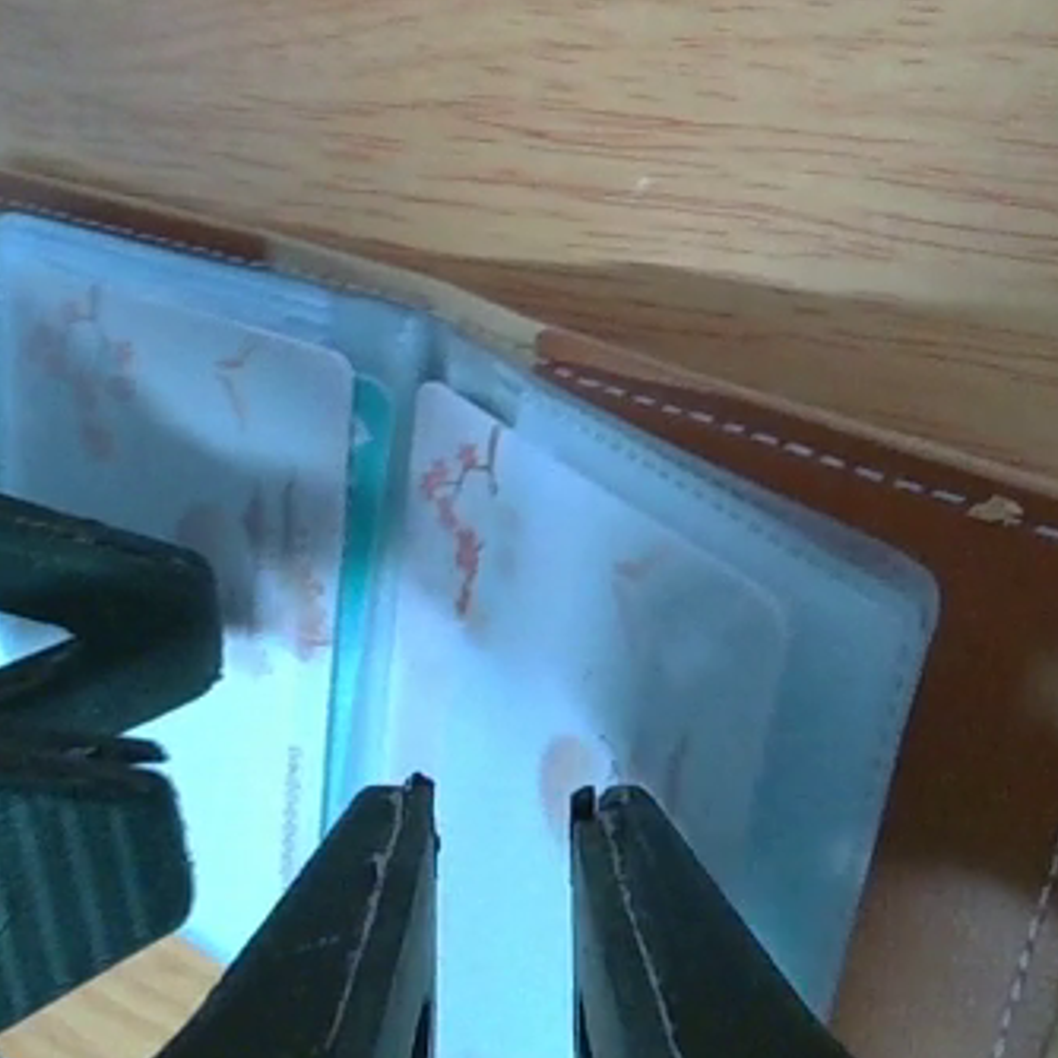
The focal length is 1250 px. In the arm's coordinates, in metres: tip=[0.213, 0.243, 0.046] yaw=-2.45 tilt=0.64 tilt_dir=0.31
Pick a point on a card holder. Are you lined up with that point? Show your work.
Card holder: at (964, 622)
Going straight down, the gripper lands at: (653, 727)
Error right in the picture ≈ 0.026 m
Error up in the picture ≈ 0.014 m
Picture right, in the arm's axes = (cos(yaw), sin(yaw)) = (cos(-2.45), sin(-2.45)) = (-0.770, -0.638)
Picture up, in the arm's axes = (-sin(yaw), cos(yaw)) = (0.638, -0.770)
Move = error right * picture right + error up * picture up = 0.026 * (-0.770, -0.638) + 0.014 * (0.638, -0.770) = (-0.011, -0.027) m
New position = tip + move = (0.213, 0.243) + (-0.011, -0.027) = (0.202, 0.216) m
Distance to move = sqrt((-0.011)^2 + (-0.027)^2) = 0.029 m
Lined up (within 0.02 m)? 0.029 >= 0.02, so no
